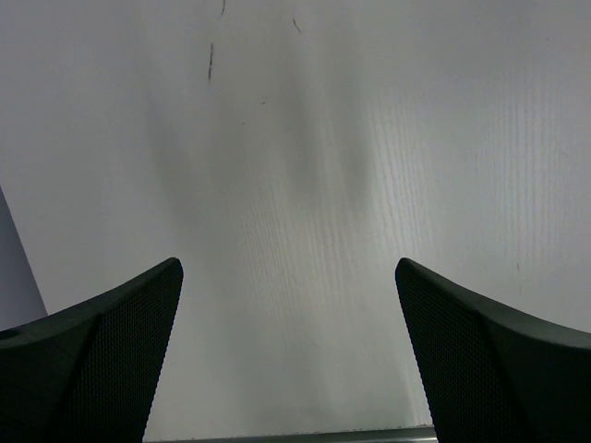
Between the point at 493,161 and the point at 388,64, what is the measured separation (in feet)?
0.328

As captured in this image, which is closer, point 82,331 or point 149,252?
point 82,331

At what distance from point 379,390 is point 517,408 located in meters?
0.262

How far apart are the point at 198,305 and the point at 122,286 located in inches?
8.15

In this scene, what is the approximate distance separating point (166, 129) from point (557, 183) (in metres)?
0.285

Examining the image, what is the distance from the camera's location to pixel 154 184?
11.23 inches

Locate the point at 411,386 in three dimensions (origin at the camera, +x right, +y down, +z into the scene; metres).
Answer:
(0.098, 0.138, 0.306)

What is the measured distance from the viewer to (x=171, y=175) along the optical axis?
0.282 m

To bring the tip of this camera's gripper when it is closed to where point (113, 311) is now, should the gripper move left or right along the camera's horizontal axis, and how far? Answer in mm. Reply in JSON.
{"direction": "left", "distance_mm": 44}

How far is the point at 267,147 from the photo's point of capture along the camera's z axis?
0.268m

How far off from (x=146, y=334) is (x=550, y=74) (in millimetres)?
279

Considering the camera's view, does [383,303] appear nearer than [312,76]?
No

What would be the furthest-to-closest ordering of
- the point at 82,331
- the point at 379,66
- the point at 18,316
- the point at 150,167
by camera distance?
the point at 18,316
the point at 150,167
the point at 379,66
the point at 82,331

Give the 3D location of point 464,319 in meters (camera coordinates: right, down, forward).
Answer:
(0.044, 0.025, 0.094)

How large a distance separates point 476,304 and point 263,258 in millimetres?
208

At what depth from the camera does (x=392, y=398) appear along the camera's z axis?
31.1 centimetres

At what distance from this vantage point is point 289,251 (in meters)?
0.287

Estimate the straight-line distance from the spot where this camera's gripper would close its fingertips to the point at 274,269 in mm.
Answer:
145

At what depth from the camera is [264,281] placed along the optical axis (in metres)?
0.296

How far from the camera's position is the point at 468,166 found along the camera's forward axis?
0.838 ft

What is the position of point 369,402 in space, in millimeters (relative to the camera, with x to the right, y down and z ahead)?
(64, 157, 314)

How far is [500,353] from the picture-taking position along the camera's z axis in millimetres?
78

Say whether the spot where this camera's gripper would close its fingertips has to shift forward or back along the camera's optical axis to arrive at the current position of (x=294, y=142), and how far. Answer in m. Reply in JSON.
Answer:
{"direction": "forward", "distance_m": 0.116}

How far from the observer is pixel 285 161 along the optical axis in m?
0.269

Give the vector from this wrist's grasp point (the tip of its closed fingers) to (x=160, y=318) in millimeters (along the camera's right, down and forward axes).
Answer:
(-44, 15, -24)

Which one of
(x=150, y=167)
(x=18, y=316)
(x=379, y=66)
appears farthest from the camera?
(x=18, y=316)

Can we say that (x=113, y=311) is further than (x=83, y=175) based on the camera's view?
No
